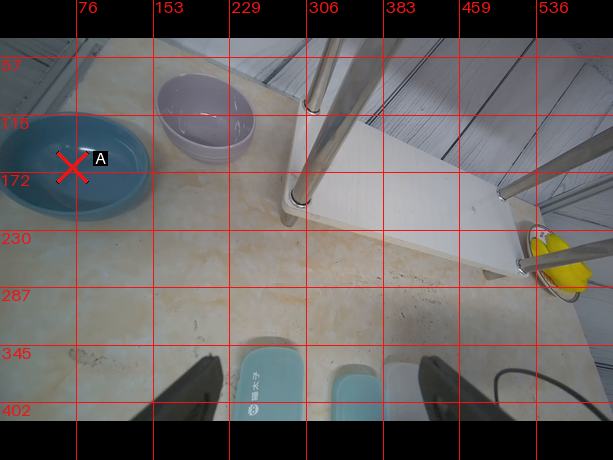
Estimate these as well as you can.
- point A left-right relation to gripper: Left
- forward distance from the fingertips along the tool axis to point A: 189 mm
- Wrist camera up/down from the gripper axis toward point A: Up
